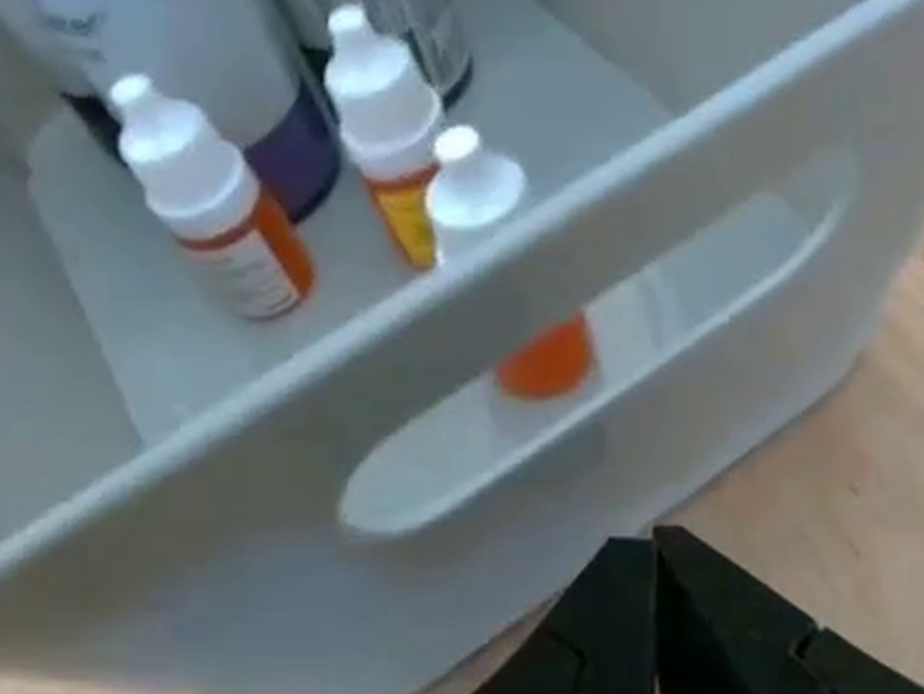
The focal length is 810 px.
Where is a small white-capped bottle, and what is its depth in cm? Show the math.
Location: (386, 101)
Endpoints: (346, 148), (442, 121)
Apparent span = √((442 - 346)² + (148 - 121)²) = 100 px
Actual span ≈ 1.7 cm
Depth = focal length · actual span / apparent span = 810 · 1.7 / 100 = 13.8 cm
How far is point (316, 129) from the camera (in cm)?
16.8
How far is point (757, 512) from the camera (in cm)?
13.0
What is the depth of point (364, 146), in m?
0.137
